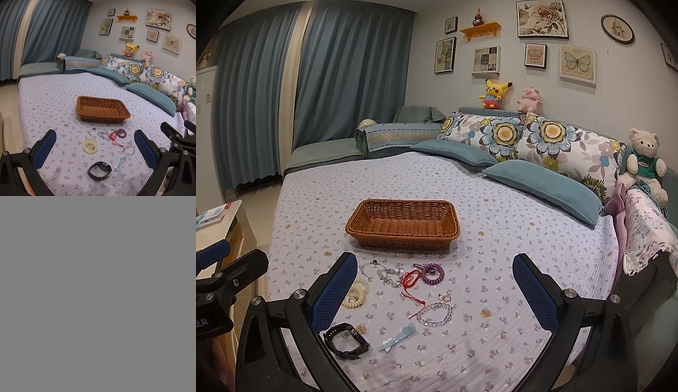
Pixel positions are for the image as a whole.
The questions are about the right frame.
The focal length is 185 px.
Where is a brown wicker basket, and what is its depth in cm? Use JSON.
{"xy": [402, 223], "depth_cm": 54.7}
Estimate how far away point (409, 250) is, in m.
0.46
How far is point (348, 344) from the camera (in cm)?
20.6
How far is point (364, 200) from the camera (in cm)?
54.9
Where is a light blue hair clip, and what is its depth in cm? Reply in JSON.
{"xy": [400, 337], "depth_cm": 23.8}
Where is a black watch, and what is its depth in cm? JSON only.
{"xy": [346, 335], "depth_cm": 22.0}
